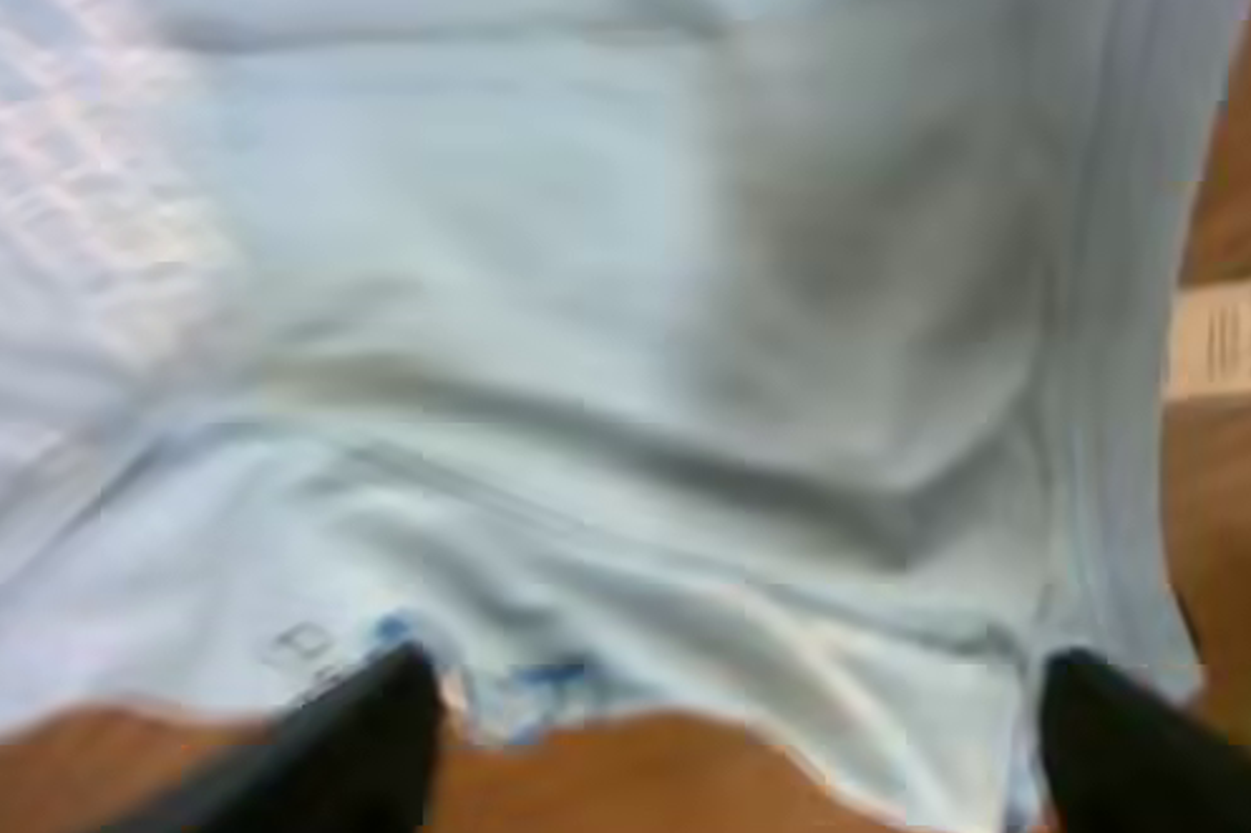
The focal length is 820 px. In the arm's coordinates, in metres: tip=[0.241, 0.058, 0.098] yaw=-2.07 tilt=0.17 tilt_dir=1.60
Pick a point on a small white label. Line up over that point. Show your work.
Small white label: at (1229, 325)
Where the gripper would land: (811, 311)
Offset right in the image ≈ 0.089 m
Offset up in the image ≈ 0.003 m
Image right, in the arm's axes = (cos(yaw), sin(yaw)) = (cos(-2.07), sin(-2.07)) = (-0.479, -0.878)
Image up, in the arm's axes = (-sin(yaw), cos(yaw)) = (0.878, -0.479)
Move = offset right × image right + offset up × image up = 0.089 × (-0.479, -0.878) + 0.003 × (0.878, -0.479) = (-0.040, -0.080) m
Goal = tip + move = (0.241, 0.058) + (-0.040, -0.080) = (0.201, -0.022) m
Distance to move = √((-0.040)² + (-0.080)²) = 0.089 m
Lined up already (within 0.02 m)? 0.089 ≥ 0.02, so no
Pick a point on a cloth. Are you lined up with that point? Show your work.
Cloth: at (557, 283)
Where the gripper would land: (811, 311)
Offset right in the image ≈ -0.061 m
Offset up in the image ≈ 0.003 m
Image right, in the arm's axes = (cos(yaw), sin(yaw)) = (cos(-2.07), sin(-2.07)) = (-0.479, -0.878)
Image up, in the arm's axes = (-sin(yaw), cos(yaw)) = (0.878, -0.479)
Move = offset right × image right + offset up × image up = -0.061 × (-0.479, -0.878) + 0.003 × (0.878, -0.479) = (0.032, 0.052) m
Goal = tip + move = (0.241, 0.058) + (0.032, 0.052) = (0.273, 0.110) m
Distance to move = √(0.032² + 0.052²) = 0.061 m
Lined up (within 0.02 m)? 0.061 ≥ 0.02, so no
